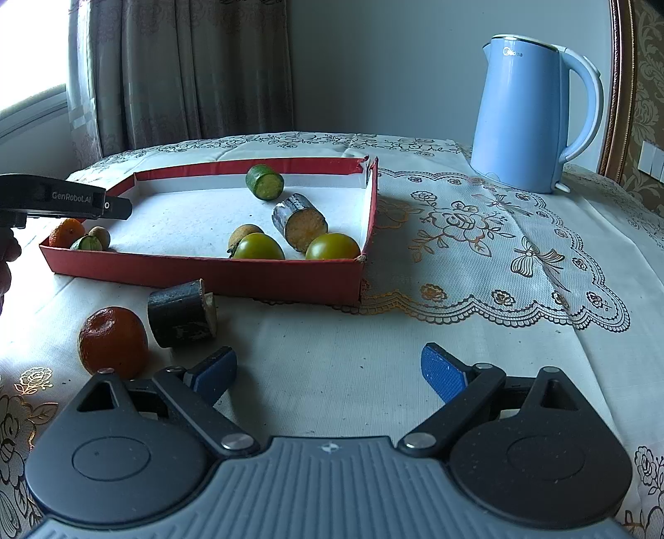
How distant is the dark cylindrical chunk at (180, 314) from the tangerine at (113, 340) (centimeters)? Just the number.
4.1
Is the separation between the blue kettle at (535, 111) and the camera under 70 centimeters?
Yes
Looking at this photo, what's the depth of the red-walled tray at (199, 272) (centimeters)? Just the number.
18.1
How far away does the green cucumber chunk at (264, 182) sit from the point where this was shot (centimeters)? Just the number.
29.4
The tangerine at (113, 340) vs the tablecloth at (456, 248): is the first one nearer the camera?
Yes
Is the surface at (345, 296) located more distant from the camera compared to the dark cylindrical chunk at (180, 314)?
Yes
